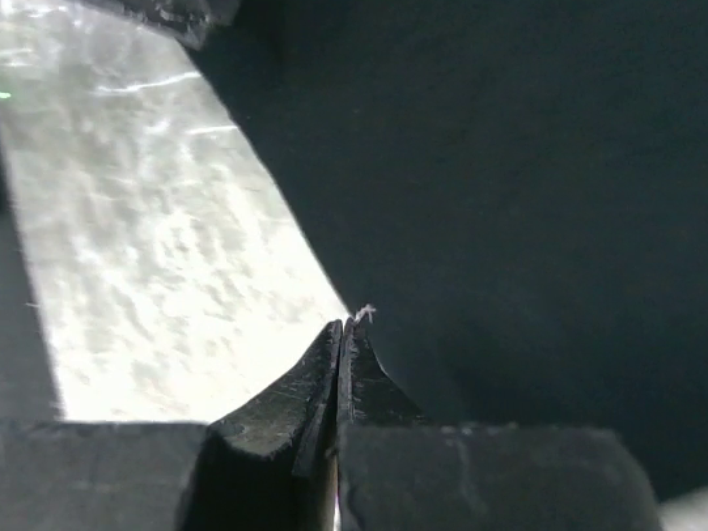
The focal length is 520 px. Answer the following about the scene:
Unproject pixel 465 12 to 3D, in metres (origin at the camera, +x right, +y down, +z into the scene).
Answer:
(0.042, -0.096, 0.194)

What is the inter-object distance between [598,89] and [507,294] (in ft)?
0.255

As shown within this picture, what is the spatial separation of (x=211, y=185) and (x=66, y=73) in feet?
0.487

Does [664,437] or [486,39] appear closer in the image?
[664,437]

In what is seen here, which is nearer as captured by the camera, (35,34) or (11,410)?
(35,34)

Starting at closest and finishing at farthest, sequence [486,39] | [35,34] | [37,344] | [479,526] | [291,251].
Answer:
[479,526] → [486,39] → [291,251] → [35,34] → [37,344]

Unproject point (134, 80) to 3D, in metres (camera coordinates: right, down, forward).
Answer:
(-0.128, -0.108, 0.302)

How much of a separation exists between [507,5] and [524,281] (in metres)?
0.101

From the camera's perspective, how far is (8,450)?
3.3 centimetres

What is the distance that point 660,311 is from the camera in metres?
0.167

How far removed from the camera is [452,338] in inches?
8.02

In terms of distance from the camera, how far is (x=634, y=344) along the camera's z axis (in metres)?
0.171

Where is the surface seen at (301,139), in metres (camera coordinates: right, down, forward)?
(-0.023, -0.057, 0.232)

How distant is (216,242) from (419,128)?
131mm

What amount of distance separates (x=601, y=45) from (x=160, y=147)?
0.230 m

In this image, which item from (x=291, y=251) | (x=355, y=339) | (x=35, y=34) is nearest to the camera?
(x=355, y=339)

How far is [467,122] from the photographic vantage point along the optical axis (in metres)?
0.194

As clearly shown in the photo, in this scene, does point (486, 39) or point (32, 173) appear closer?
point (486, 39)

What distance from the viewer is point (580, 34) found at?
17.5cm

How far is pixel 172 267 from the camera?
0.977 ft

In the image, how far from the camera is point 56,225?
0.354 m

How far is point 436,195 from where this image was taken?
203 mm

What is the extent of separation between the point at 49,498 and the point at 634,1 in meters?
0.200
